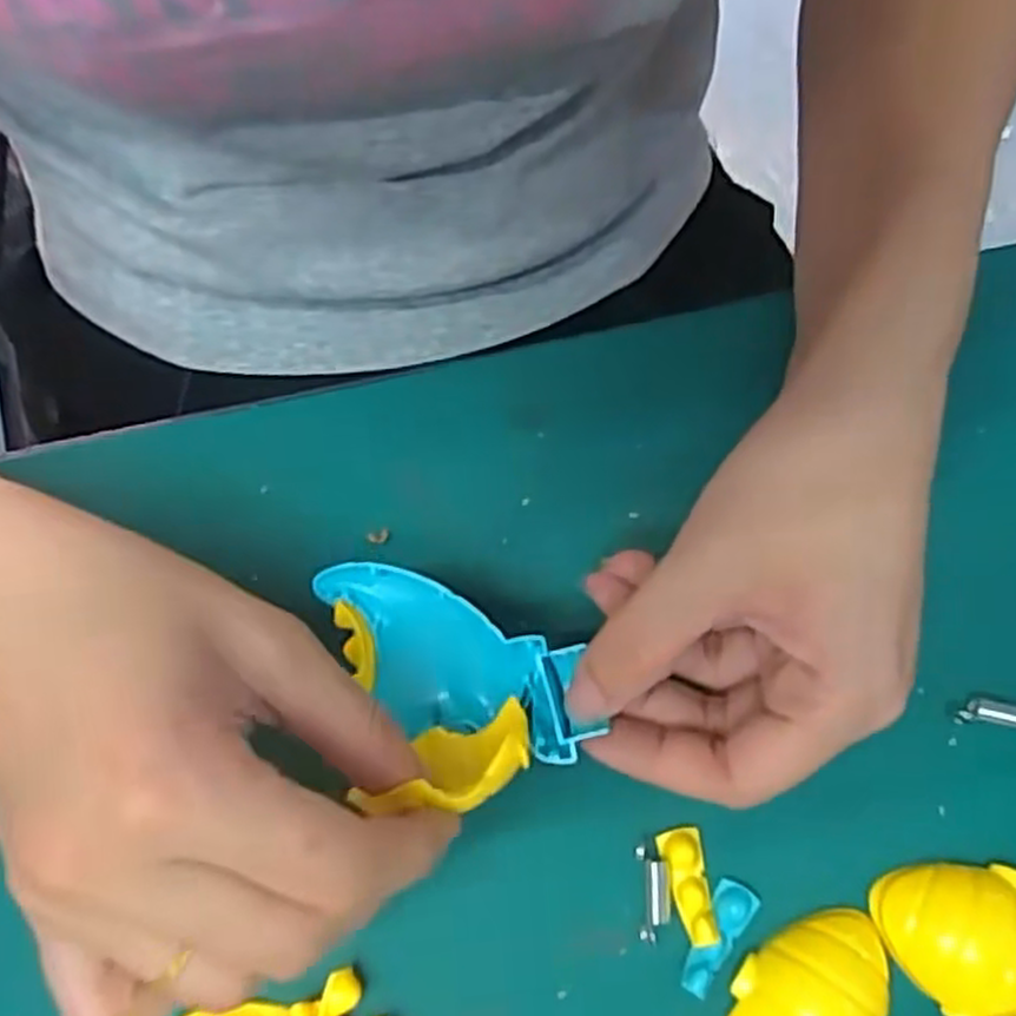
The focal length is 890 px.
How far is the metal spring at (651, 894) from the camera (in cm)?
23.2
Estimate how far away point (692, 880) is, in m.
0.23
